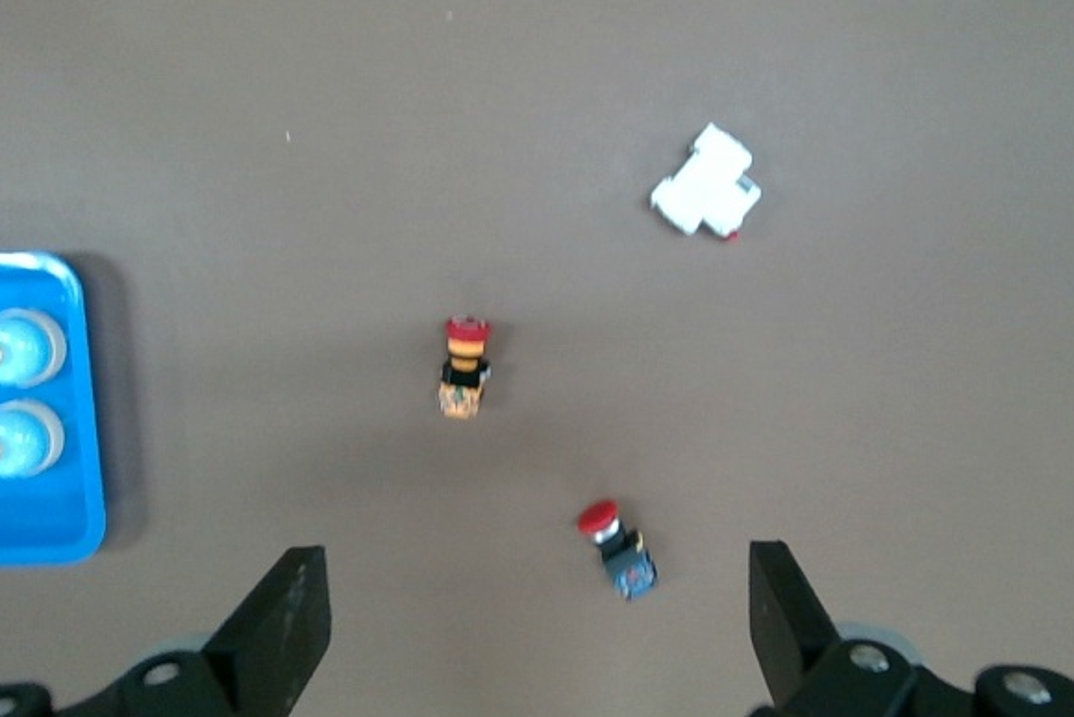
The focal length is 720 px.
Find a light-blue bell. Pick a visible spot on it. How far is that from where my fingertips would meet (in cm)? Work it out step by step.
Where the fingertips would meet: pixel (538, 556), depth ~ 16.4 cm
Light-blue bell: pixel (28, 347), depth ~ 58.1 cm
Forward = object depth - fingertip depth = 58.1 - 16.4 = 41.7 cm
Right of the fingertips ~ -44.5 cm
Down from the fingertips ~ -1.7 cm
Distance = sqrt(forward**2 + right**2 + down**2) = sqrt(41.7**2 + (-44.5)**2 + (-1.7)**2) = 61.0 cm
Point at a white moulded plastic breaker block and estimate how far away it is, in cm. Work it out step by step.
Position in the image: (711, 191)
Edge pixels: (681, 228), (745, 151)
Size in pixels = sqrt((745 - 681)**2 + (228 - 151)**2) = 100 px
Actual size ~ 7.7 cm
Depth = focal length * actual size / size in pixels = 720 * 7.7 / 100 = 55.4 cm
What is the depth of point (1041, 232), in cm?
58.9
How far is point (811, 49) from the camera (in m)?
0.580
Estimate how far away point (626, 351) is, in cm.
60.8
